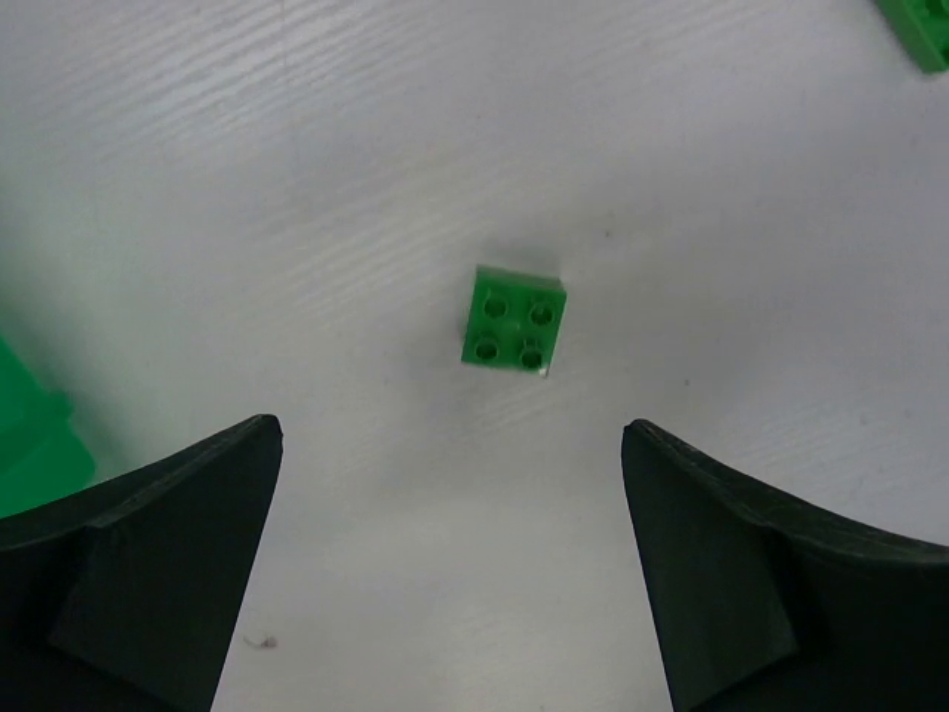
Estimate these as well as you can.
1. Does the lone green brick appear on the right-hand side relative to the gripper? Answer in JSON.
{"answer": true}
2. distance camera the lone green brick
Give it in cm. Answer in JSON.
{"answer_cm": 19.9}
